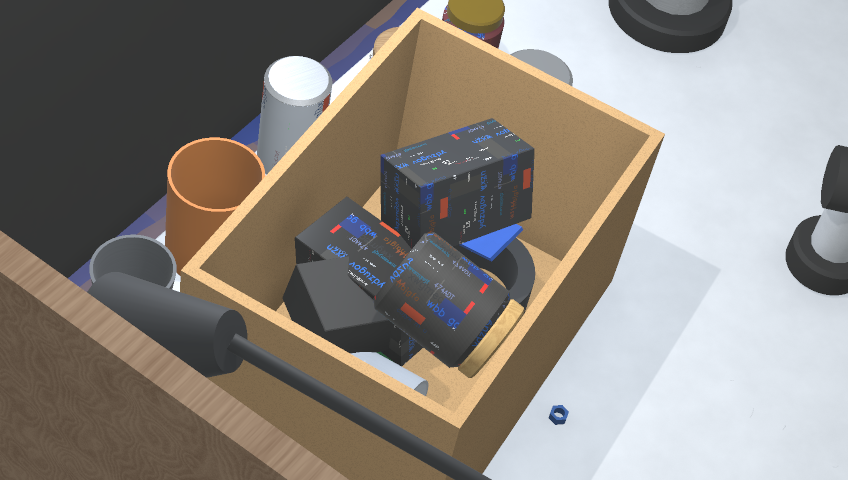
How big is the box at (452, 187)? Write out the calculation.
Actual size ≈ 14.2 cm
Endpoints: (381, 212), (533, 161)
Apparent size = √((533 − 381)² + (212 − 161)²) = 160 px
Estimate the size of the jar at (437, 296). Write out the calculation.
Actual size ≈ 10.5 cm
Endpoints: (398, 266), (500, 345)
Apparent size = √((500 − 398)² + (345 − 266)²) = 129 px
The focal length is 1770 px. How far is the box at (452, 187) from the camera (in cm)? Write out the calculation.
Depth = focal length × actual size ÷ apparent size = 1770 × 14.2 ÷ 160 = 157.1 cm
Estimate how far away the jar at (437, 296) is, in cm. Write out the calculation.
Depth = focal length × actual size ÷ apparent size = 1770 × 10.5 ÷ 129 = 144.1 cm
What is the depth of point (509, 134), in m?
1.572
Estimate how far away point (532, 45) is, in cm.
195.4
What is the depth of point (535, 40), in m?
1.959
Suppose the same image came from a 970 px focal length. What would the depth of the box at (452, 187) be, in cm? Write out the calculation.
Depth = focal length × actual size ÷ apparent size = 970 × 14.2 ÷ 160 = 86.1 cm
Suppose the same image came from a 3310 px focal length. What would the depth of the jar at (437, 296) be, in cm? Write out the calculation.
Depth = focal length × actual size ÷ apparent size = 3310 × 10.5 ÷ 129 = 269.4 cm
